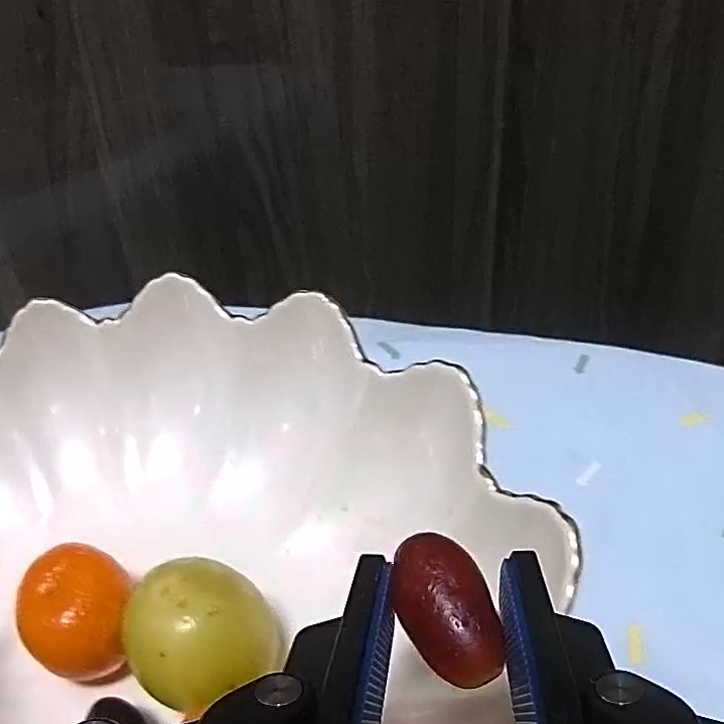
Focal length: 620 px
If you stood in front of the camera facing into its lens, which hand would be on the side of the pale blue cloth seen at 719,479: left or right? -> left
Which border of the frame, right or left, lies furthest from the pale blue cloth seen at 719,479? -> left
